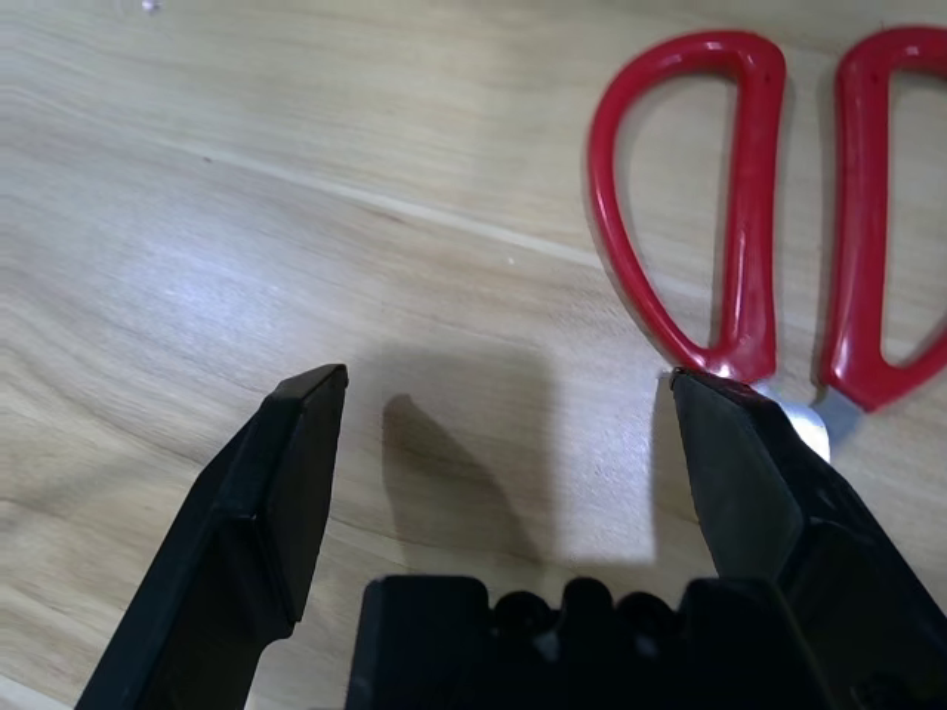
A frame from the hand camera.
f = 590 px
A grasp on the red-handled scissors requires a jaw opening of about 39 mm.
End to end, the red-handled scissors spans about 77 mm.
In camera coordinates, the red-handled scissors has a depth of 121 mm.
